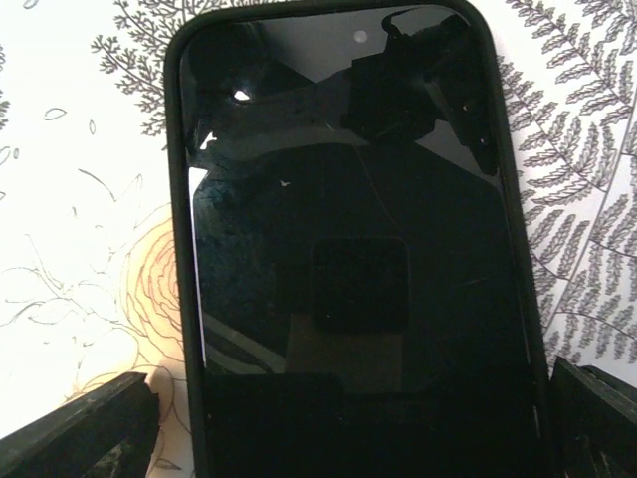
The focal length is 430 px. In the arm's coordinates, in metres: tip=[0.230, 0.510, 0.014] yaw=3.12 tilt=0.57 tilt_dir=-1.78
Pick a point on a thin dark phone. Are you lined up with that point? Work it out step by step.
Thin dark phone: at (366, 368)
Going straight down, the gripper lands at: (360, 394)
Error right in the picture: about 0.001 m
Error up in the picture: about 0.006 m
Picture right, in the arm's axes = (cos(yaw), sin(yaw)) = (cos(3.12), sin(3.12)) = (-1.000, 0.022)
Picture up, in the arm's axes = (-sin(yaw), cos(yaw)) = (-0.022, -1.000)
Move = error right * picture right + error up * picture up = 0.001 * (-1.000, 0.022) + 0.006 * (-0.022, -1.000) = (-0.001, -0.006) m
Goal = tip + move = (0.230, 0.510) + (-0.001, -0.006) = (0.229, 0.504) m
Distance to move = sqrt((-0.001)^2 + (-0.006)^2) = 0.006 m
Lined up (within 0.02 m)? 0.006 < 0.02, so yes
